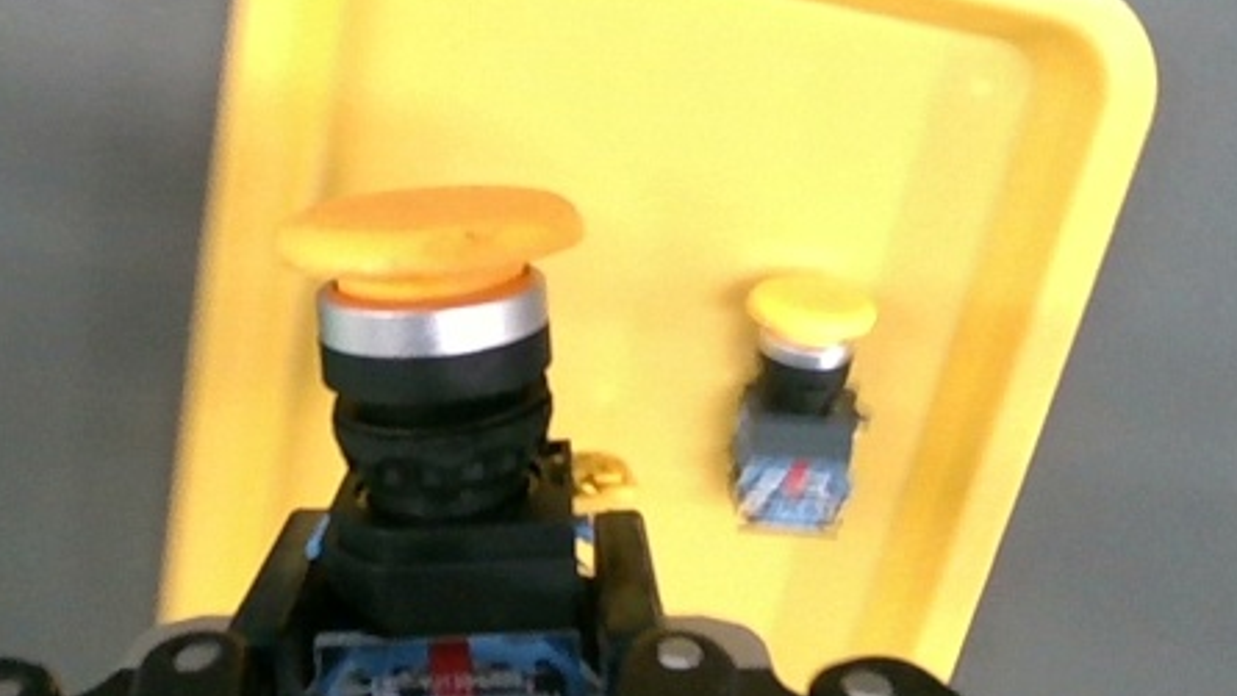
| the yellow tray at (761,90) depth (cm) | 33.8 |
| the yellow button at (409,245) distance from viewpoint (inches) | 5.3 |
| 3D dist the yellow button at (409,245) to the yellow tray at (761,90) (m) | 0.227 |
